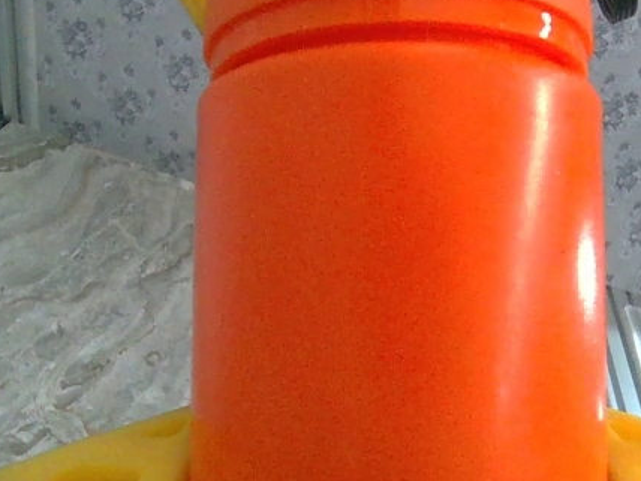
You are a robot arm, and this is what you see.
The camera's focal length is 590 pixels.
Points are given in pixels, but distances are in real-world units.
How far does point (177, 270) sit from point (511, 334)? Use a full sentence.
Point (511, 334) and point (177, 270) sit about 55.5 centimeters from each other.

is point (177, 270) further away than 81 centimeters from cam
no

Find the distance between point (125, 137) and the camera. Use a full sentence.
Along the camera's viewing axis, point (125, 137) is 73.4 centimeters out.

Give the range difference of point (175, 75) relative to point (557, 472). Use a full sentence.
The depth of point (175, 75) exceeds that of point (557, 472) by 61.3 centimeters.

dist point (557, 472) to point (125, 137)? Use a full sentence.
The segment joining point (557, 472) and point (125, 137) has a length of 74.0 centimeters.

How far does point (511, 334) lie from the point of view of this shot? Use a full sentence.
Point (511, 334) appears at a camera distance of 5.4 centimeters.

